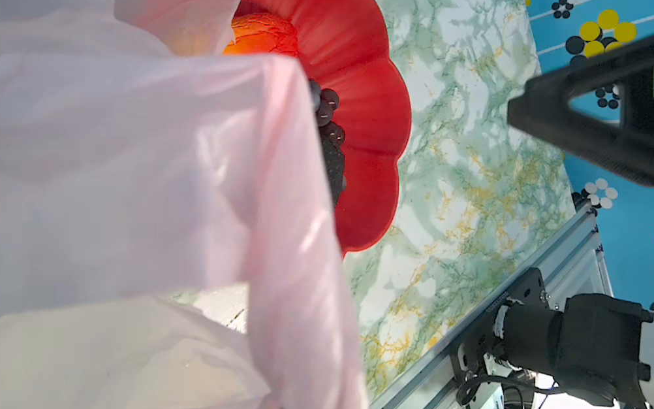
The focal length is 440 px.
> distance from camera to point (604,383) in millimeters? A rough figure will do. Number only.
440
> distance from camera to point (529,186) in millimeters? A rough figure will do. Number only.
643
> distance from camera to point (356,229) in millimeters? A rough figure will do. Number only.
370
> distance from camera to point (461,122) in millimeters? A rough figure will do. Number only.
541
> distance from camera to point (350,41) in millimeters? A rough figure will do. Number only.
370
> distance from camera to point (386,70) in millimeters? A rough figure will do. Number only.
378
